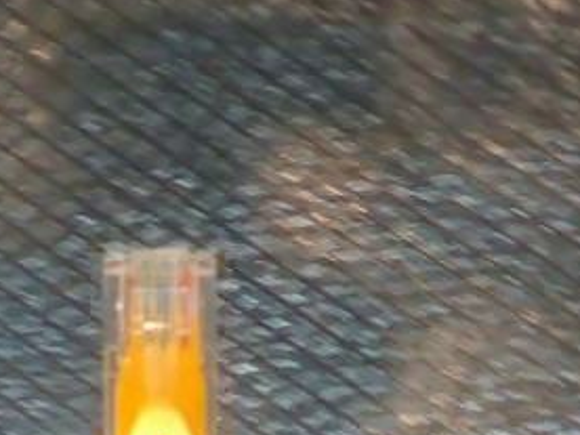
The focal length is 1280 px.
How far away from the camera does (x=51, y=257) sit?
1.240ft

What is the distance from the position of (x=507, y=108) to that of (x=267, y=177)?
7.3 centimetres

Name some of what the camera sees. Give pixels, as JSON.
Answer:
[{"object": "plug", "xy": [158, 349]}]

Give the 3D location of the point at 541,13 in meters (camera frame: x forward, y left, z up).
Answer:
(0.384, -0.073, 0.060)

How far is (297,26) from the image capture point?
1.249 feet

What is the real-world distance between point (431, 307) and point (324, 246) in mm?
36

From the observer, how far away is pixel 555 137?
1.261 ft

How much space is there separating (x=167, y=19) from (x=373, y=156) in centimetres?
7.3

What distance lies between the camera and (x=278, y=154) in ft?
1.25

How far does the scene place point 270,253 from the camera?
1.248 feet

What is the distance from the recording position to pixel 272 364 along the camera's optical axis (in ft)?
1.25

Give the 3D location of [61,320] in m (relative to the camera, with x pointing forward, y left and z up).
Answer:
(0.377, 0.068, -0.031)

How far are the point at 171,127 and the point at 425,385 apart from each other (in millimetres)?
107

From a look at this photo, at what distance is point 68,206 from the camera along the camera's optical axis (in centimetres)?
37.9

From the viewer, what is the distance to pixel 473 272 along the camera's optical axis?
38.3 centimetres
